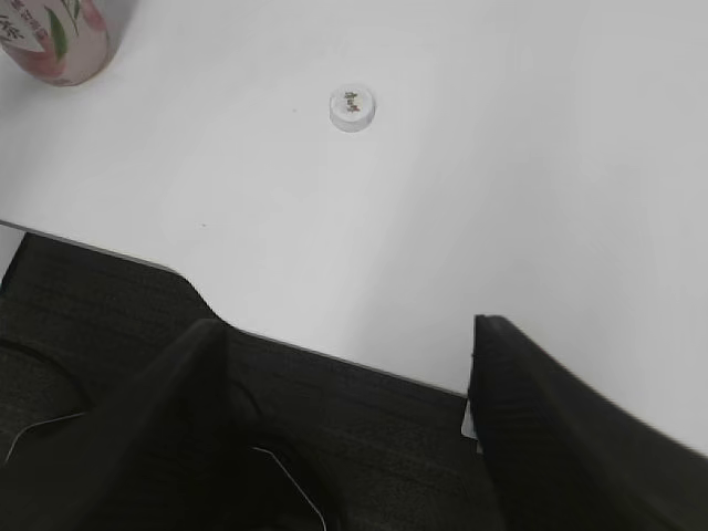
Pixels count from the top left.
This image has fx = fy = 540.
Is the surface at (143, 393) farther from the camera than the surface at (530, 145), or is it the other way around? the surface at (530, 145)
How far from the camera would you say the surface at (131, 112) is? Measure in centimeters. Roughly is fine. 37cm
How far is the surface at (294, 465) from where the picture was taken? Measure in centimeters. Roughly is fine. 109cm
